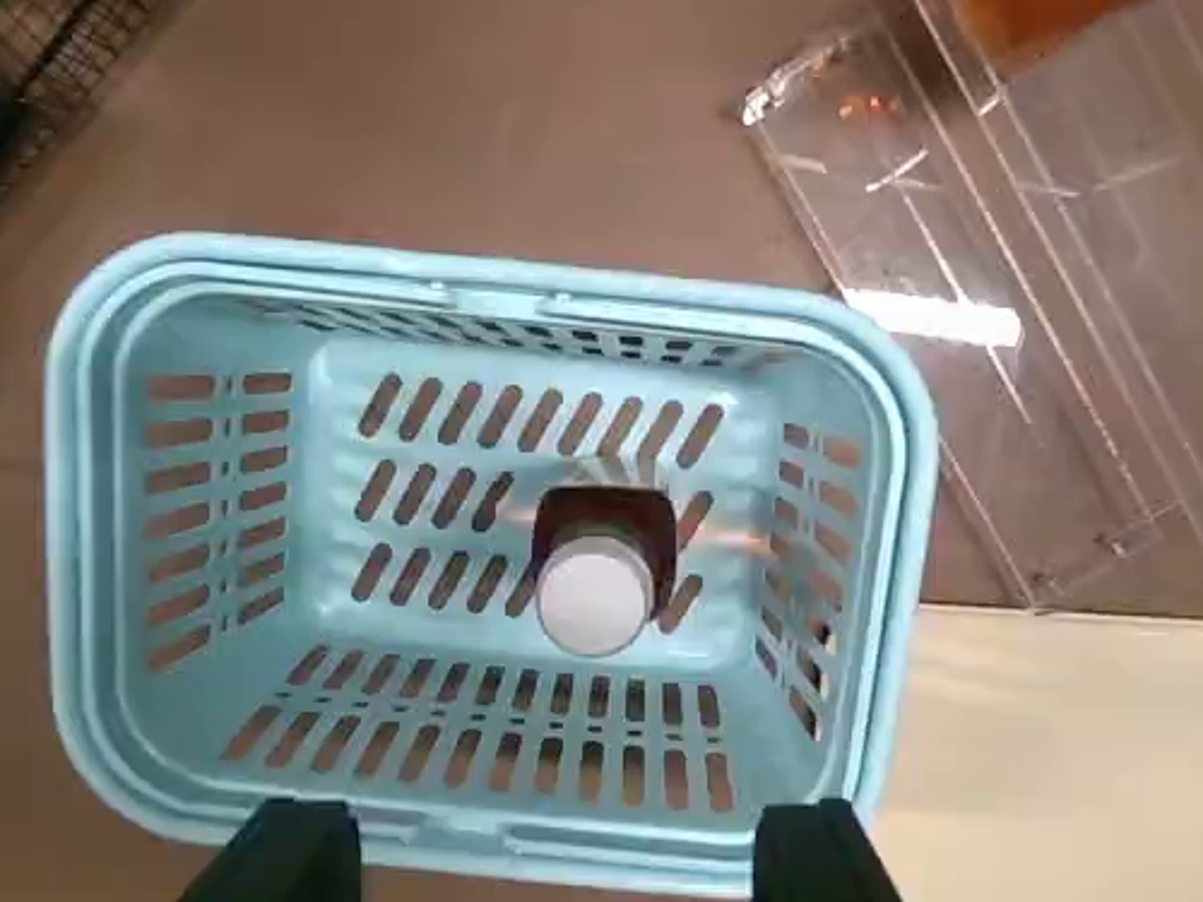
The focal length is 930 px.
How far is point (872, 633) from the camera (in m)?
0.34
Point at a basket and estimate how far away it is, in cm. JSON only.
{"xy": [309, 441], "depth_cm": 50.5}
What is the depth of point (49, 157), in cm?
48.9
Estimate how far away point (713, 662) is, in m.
0.52
